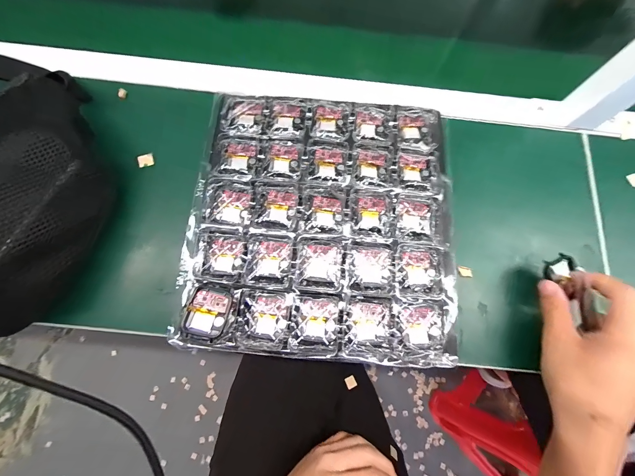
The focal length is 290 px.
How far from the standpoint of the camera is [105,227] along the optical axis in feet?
1.024

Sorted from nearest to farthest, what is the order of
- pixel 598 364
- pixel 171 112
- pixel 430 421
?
pixel 598 364 < pixel 171 112 < pixel 430 421

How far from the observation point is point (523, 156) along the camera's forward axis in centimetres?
37.6

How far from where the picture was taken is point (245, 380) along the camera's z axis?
0.412 meters

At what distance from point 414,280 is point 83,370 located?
1079mm

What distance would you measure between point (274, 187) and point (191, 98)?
8.97 inches

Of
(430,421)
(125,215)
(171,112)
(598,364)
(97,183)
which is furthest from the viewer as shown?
(430,421)

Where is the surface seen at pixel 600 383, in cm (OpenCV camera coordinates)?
(23.3, 12.0, 23.5)

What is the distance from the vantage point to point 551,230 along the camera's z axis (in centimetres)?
35.0

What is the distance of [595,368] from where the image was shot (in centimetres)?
24.0

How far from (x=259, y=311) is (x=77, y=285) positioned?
0.677 ft

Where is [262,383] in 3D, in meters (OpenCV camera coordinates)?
(-0.079, 0.210, 0.413)

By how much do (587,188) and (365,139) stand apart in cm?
28.5

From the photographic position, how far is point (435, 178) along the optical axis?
31.2 centimetres

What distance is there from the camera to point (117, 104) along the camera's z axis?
1.165 feet

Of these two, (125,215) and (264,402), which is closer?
(125,215)

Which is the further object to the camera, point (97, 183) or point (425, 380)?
point (425, 380)

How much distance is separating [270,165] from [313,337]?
0.620 feet

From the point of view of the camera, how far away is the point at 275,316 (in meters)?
0.277

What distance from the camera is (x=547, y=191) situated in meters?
0.363

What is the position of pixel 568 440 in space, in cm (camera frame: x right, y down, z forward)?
(21.5, 17.3, 24.5)

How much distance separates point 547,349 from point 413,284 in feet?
0.452
